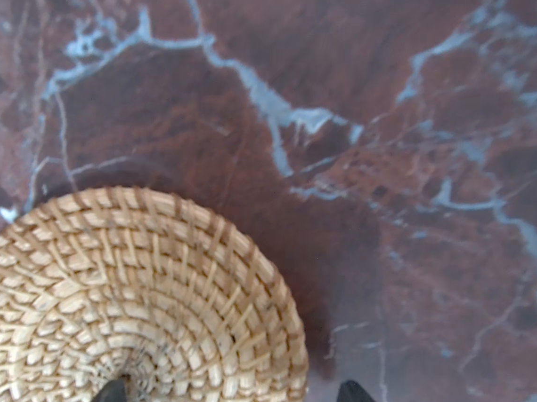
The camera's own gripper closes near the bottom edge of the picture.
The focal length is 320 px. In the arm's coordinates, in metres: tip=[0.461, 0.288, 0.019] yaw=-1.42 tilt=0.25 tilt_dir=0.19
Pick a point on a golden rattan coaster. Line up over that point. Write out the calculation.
Golden rattan coaster: pixel (121, 282)
Where the gripper would land: (223, 395)
Error right in the picture ≈ -0.027 m
Error up in the picture ≈ 0.033 m
Picture right, in the arm's axes = (cos(yaw), sin(yaw)) = (cos(-1.42), sin(-1.42)) = (0.150, -0.989)
Picture up, in the arm's axes = (-sin(yaw), cos(yaw)) = (0.989, 0.150)
Move = error right × picture right + error up × picture up = -0.027 × (0.150, -0.989) + 0.033 × (0.989, 0.150) = (0.029, 0.032) m
New position = tip + move = (0.461, 0.288) + (0.029, 0.032) = (0.490, 0.320) m
Length of the move = √(0.029² + 0.032²) = 0.043 m
Lined up before the move (within 0.02 m)? 0.043 ≥ 0.02, so no
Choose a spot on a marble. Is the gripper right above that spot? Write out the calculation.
Marble: pixel (419, 102)
Where the gripper would land: (223, 395)
Error right in the picture ≈ 0.051 m
Error up in the picture ≈ 0.078 m
Picture right, in the arm's axes = (cos(yaw), sin(yaw)) = (cos(-1.42), sin(-1.42)) = (0.150, -0.989)
Picture up, in the arm's axes = (-sin(yaw), cos(yaw)) = (0.989, 0.150)
Move = error right × picture right + error up × picture up = 0.051 × (0.150, -0.989) + 0.078 × (0.989, 0.150) = (0.085, -0.039) m
New position = tip + move = (0.461, 0.288) + (0.085, -0.039) = (0.546, 0.249) m
Length of the move = √(0.085² + (-0.039)²) = 0.094 m
Lined up (within 0.02 m)? 0.094 ≥ 0.02, so no
